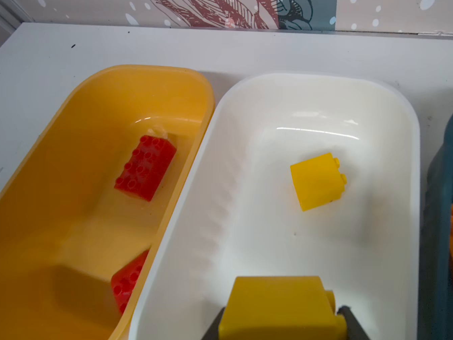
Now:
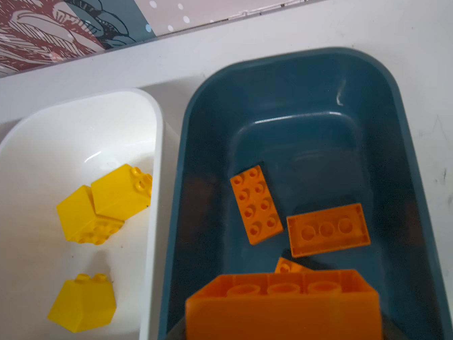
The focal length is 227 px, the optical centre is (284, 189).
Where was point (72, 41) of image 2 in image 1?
[255, 13]
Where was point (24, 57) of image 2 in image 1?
[203, 15]
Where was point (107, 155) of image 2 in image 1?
[287, 133]
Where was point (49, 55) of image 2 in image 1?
[226, 20]
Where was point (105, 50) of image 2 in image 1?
[278, 29]
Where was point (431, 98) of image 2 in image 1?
out of view
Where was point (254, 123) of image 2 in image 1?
out of view
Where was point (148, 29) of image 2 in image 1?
[332, 21]
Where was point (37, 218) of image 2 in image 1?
[226, 176]
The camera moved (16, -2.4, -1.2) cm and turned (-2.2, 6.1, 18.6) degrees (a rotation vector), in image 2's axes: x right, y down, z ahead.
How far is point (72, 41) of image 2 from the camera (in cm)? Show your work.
In image 1: (255, 13)
Lens distortion: small, but non-square pixels can throw off triangulation
Depth ~ 34.2 cm
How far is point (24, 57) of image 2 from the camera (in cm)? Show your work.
In image 1: (203, 15)
Lens distortion: small, but non-square pixels can throw off triangulation
Depth ~ 35.6 cm
